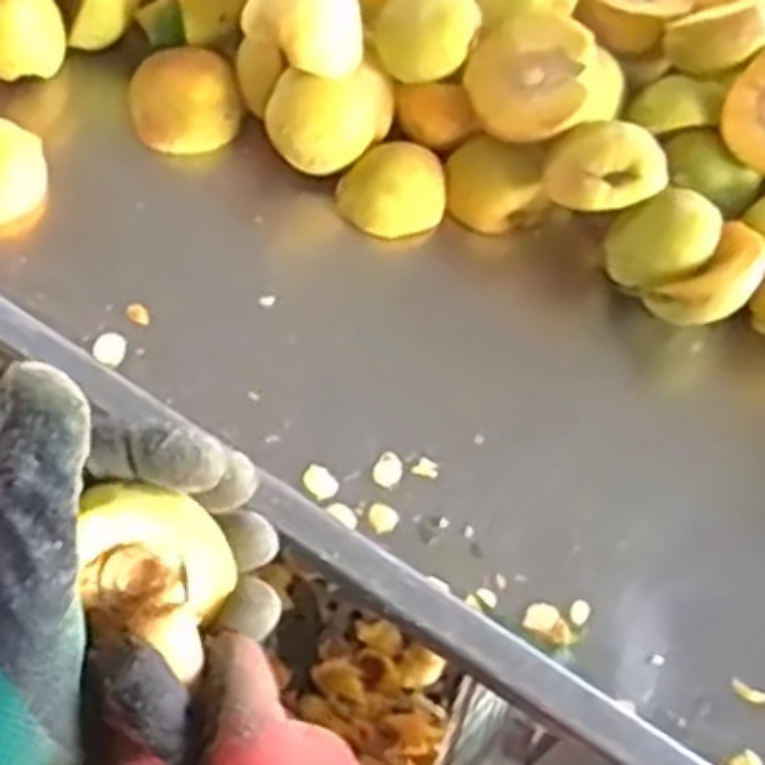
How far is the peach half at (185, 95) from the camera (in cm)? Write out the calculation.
Endpoints: (127, 102), (240, 102)
True size ≈ 6.5 cm
Size in pixels = 240 − 127 = 113 px
Focal length ≈ 1140 px
Distance from the camera = focal length × true size ÷ size in pixels = 1140 × 6.5 ÷ 113 = 65.6 cm
